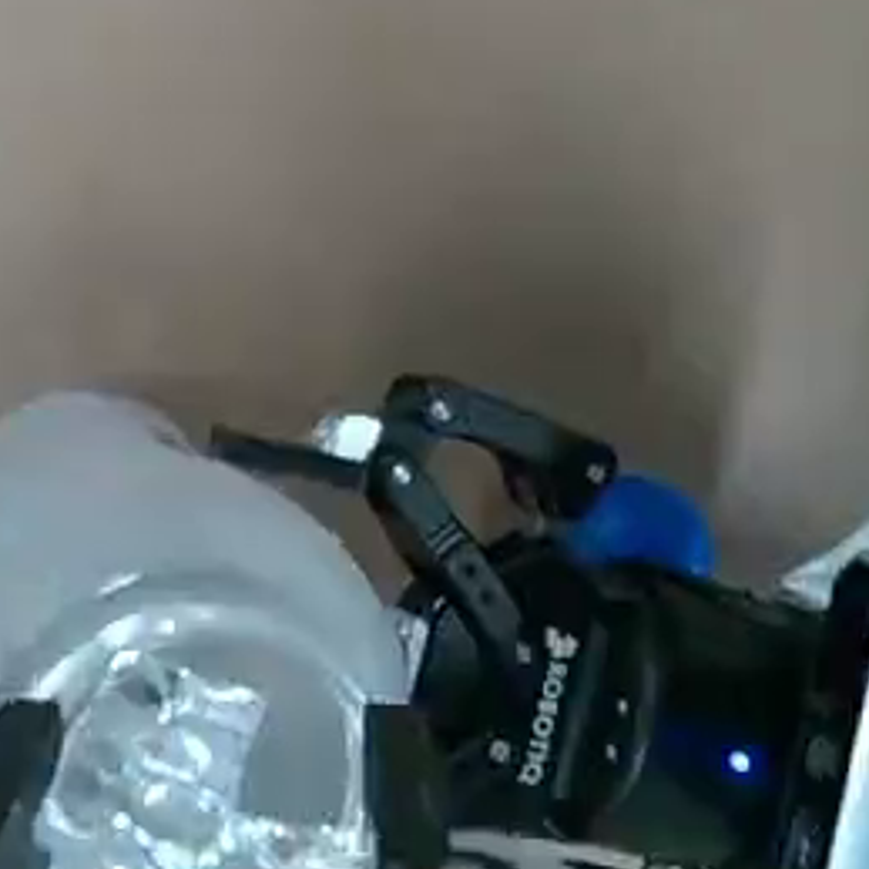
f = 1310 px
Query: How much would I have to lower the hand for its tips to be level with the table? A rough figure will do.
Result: The tips are 10 inches up.
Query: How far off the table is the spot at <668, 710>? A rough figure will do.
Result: Its height is 7 inches.
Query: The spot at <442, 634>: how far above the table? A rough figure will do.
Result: Its height is 6 inches.
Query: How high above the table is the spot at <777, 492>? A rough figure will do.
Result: Its height is 0 inches.
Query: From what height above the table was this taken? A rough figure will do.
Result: It's 16 inches up.
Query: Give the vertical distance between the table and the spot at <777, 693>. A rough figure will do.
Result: It's 7 inches up.
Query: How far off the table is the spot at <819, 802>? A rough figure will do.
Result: Its height is 8 inches.
